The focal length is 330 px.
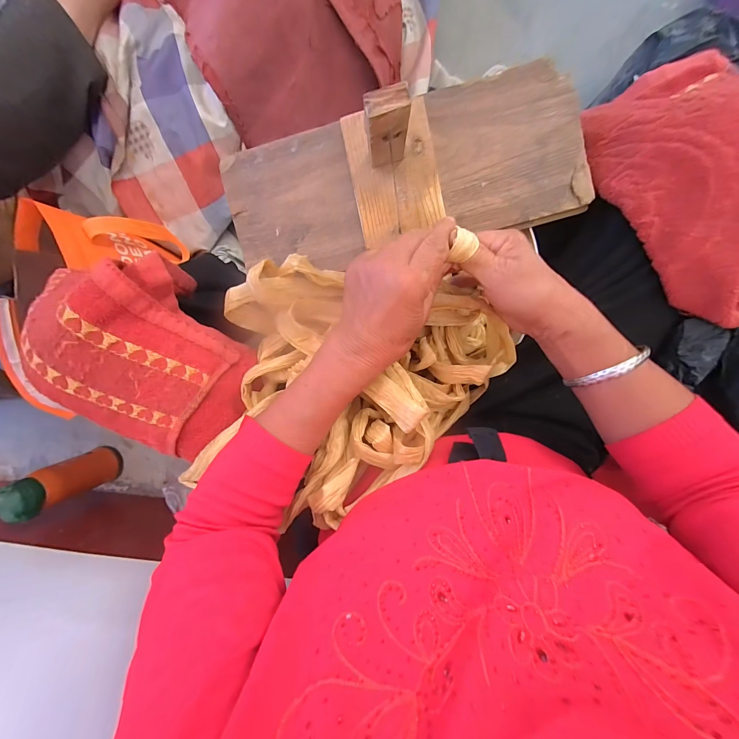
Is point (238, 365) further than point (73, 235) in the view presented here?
No

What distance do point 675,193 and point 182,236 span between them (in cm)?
68.2

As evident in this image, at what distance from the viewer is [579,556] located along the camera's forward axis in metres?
0.203

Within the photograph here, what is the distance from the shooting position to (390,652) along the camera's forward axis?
173 mm

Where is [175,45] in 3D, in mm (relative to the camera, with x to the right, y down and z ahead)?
(-296, -496, 500)

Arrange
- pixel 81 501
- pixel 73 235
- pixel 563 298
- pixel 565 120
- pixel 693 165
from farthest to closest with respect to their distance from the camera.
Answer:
pixel 81 501 > pixel 73 235 > pixel 565 120 > pixel 693 165 > pixel 563 298

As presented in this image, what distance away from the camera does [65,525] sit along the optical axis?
64.7 centimetres

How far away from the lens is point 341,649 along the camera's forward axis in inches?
6.76

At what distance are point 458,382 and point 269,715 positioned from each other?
0.266 m

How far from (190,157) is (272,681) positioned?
66.2 centimetres

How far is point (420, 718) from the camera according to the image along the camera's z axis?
148 millimetres

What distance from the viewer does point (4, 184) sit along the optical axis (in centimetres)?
46.2

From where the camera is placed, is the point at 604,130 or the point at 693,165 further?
the point at 604,130

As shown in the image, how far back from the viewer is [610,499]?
0.237 meters

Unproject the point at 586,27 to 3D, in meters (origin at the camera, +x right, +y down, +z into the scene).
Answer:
(0.422, -0.666, 0.638)

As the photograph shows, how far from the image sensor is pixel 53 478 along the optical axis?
618mm

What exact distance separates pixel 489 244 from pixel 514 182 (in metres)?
0.134

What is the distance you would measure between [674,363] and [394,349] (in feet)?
1.036

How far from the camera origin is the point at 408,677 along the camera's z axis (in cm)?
16.3

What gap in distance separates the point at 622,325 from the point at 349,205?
1.085ft

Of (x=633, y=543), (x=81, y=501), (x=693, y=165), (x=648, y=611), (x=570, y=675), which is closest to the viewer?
(x=570, y=675)

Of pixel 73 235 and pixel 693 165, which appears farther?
pixel 73 235

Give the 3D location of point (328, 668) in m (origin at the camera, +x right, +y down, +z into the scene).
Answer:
(-0.021, 0.150, 0.164)
